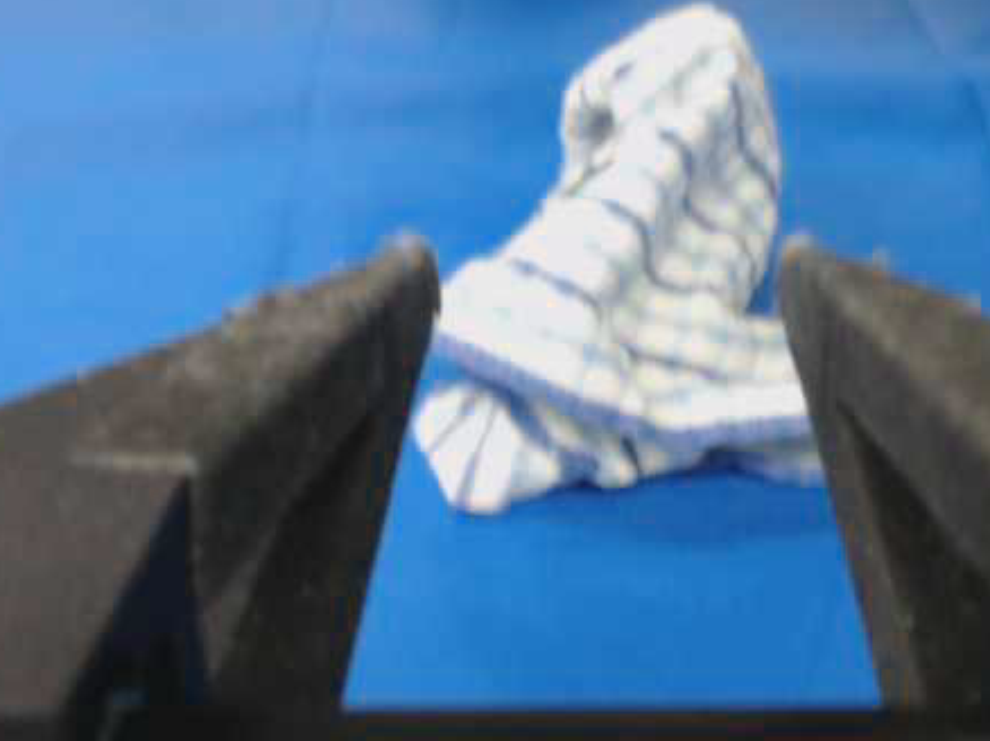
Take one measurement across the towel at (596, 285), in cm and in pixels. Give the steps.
Actual span ≈ 12.3 cm
Edges: (571, 83), (622, 486)
Apparent span = √((622 - 571)² + (486 - 83)²) = 406 px
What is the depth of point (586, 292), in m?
0.396
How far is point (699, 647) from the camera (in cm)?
38.1
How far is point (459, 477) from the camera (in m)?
0.424
